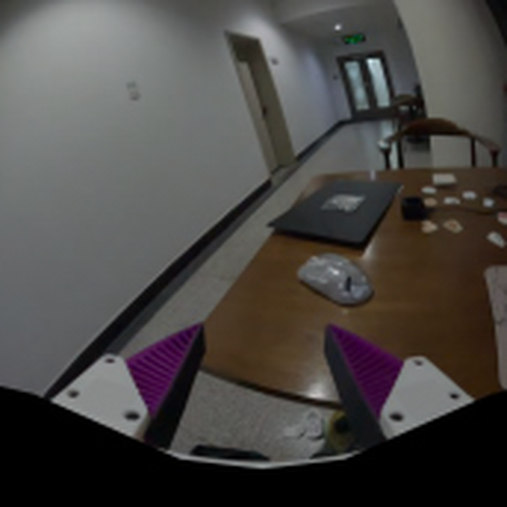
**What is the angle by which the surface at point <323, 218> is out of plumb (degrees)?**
87°

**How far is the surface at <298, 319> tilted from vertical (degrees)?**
90°

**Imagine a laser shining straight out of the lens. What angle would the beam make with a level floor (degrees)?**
30°

